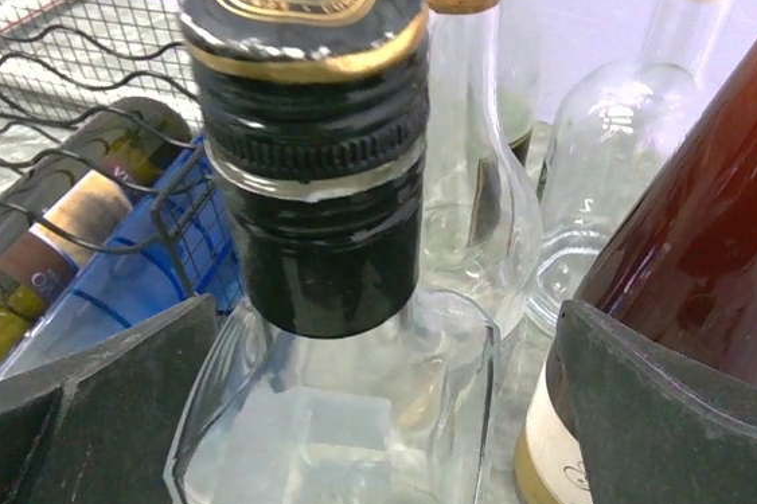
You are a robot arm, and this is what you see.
Q: Which way should the camera pan to bring the wine bottle at (718, 264) to the middle of the frame: left or right?
Options: left | right
A: right
Q: If the wine bottle at (718, 264) were knocked straight sideways toward the farther of the photo's left and right edges, which edge would it head for, right or left?
Options: left | right
A: left
